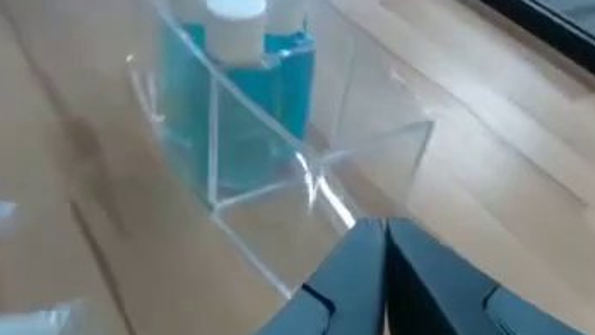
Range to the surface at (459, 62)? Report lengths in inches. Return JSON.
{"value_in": 15.1}
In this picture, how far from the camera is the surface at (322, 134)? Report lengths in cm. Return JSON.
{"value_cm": 30.8}
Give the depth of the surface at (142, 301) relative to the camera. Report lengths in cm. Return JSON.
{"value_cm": 22.2}
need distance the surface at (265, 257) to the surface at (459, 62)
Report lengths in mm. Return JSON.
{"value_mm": 222}
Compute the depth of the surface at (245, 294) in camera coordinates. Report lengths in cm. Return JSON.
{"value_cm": 22.9}
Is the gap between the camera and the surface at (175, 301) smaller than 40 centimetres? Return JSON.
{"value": true}
